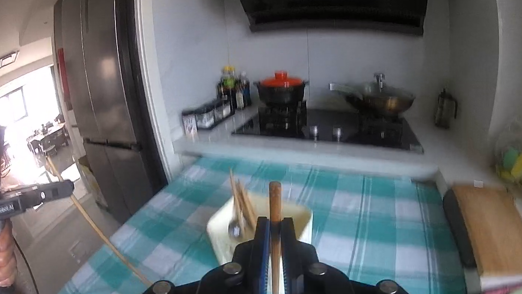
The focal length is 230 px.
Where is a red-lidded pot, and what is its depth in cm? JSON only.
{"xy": [282, 89], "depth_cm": 92.6}
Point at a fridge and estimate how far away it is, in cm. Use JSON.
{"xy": [103, 77], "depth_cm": 84.9}
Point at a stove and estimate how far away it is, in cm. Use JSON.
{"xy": [301, 122], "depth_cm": 100.2}
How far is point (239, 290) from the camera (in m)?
0.070
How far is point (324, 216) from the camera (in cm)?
56.1
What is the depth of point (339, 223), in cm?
53.2
